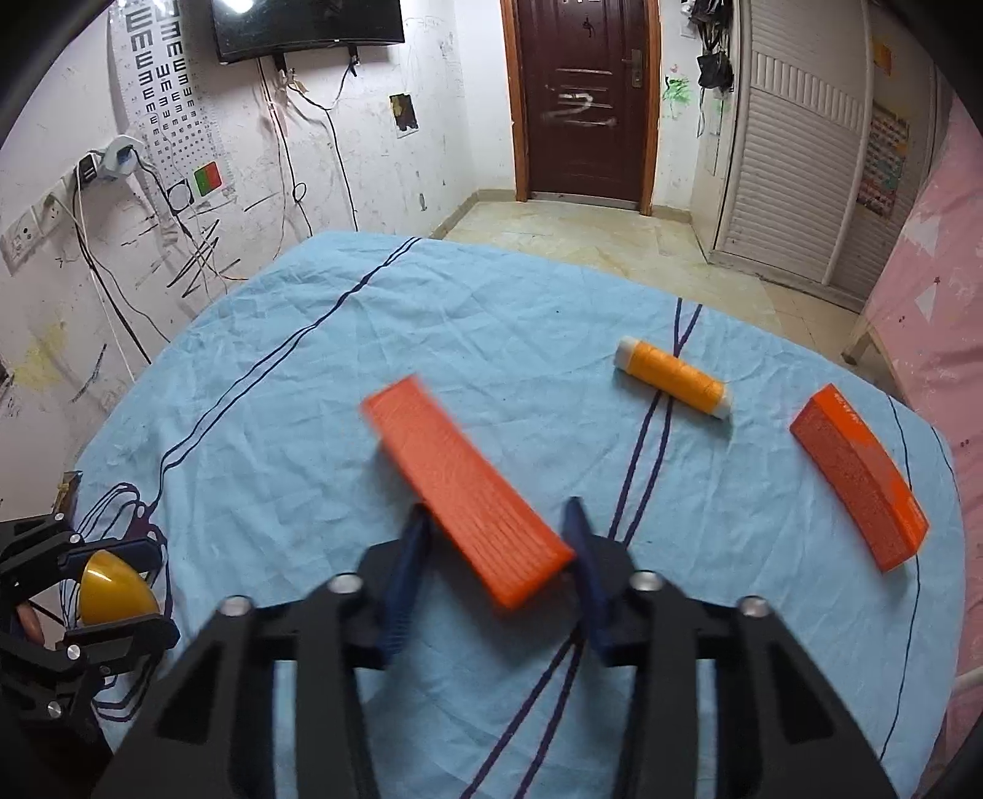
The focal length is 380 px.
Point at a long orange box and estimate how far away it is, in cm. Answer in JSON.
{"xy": [455, 480], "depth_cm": 11.0}
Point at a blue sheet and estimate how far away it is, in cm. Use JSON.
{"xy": [492, 345], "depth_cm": 18.4}
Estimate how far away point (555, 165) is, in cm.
201.0
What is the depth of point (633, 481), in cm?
13.4
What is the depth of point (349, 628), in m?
0.066
